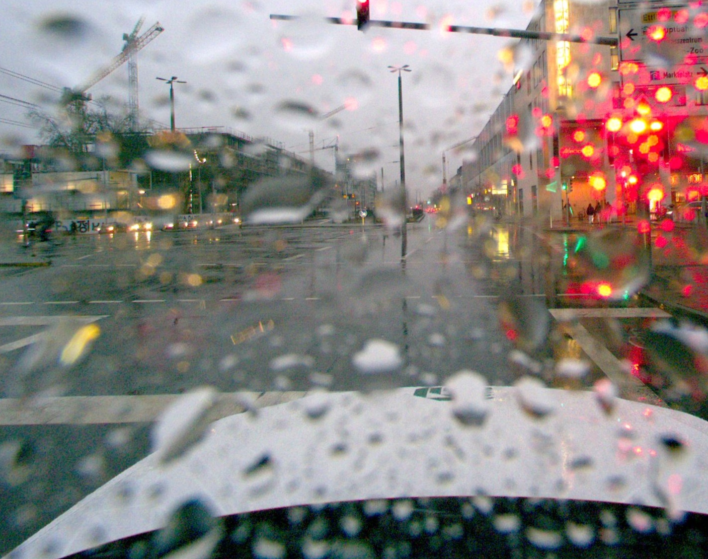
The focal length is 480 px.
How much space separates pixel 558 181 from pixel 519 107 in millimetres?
17491

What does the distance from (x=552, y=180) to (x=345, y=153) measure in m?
19.2

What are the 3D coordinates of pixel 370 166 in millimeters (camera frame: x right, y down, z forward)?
(1534, -9183, 39119)

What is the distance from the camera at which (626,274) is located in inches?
367

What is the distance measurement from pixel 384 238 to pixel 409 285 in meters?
31.0

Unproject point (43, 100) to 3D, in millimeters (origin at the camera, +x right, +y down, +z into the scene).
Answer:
(-7117, -4235, 12430)

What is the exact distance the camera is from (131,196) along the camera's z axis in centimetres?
7794

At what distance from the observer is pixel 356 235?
4006 cm

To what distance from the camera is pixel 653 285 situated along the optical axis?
793 centimetres

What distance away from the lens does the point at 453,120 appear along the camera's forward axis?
174 feet

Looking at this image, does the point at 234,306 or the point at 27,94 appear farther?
the point at 27,94

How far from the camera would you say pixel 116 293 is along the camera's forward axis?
9548 mm

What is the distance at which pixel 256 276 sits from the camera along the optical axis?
1113 cm

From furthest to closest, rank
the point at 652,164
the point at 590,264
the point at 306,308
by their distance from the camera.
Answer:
the point at 652,164 → the point at 590,264 → the point at 306,308

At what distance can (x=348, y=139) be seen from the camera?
126 ft

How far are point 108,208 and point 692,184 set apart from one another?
2920 inches

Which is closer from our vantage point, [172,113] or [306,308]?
[306,308]

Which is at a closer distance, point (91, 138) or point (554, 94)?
point (554, 94)

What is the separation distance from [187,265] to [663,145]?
42460 mm

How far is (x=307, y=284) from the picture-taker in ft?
32.0

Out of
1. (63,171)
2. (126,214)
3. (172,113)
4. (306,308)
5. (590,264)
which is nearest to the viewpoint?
(306,308)

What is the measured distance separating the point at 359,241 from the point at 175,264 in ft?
88.0

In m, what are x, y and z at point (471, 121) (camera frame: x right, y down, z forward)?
(13.63, -17.99, 52.51)
